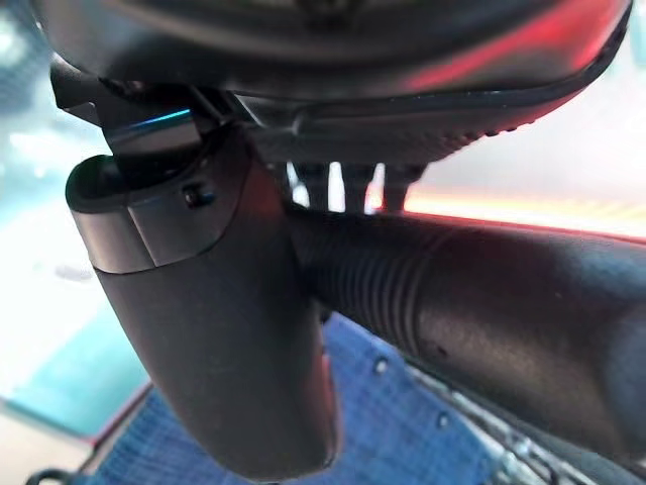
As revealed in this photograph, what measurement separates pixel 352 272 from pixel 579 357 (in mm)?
42

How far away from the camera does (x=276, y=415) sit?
7.9 centimetres

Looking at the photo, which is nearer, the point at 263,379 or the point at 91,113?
the point at 91,113

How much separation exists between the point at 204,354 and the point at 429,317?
0.05 meters

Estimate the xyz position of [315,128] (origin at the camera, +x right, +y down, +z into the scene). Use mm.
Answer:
(-1, -27, 65)

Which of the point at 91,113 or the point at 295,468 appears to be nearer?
the point at 91,113

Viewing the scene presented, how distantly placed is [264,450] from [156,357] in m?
0.04

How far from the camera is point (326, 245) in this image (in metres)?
0.08

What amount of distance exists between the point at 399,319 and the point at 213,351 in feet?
0.13

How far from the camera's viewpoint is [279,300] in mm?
70

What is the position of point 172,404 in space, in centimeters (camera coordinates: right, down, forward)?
(-3.6, 3.7, 7.3)

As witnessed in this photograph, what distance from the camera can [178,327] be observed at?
63 mm

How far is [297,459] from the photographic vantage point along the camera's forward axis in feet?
0.29

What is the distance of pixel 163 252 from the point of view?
5.5 centimetres

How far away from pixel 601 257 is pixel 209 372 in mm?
78

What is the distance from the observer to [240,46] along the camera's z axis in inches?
1.70

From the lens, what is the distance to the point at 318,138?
2.84 inches

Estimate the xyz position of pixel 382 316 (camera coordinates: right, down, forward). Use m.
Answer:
(0.013, 0.014, 0.066)

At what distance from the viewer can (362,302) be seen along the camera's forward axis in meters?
0.07
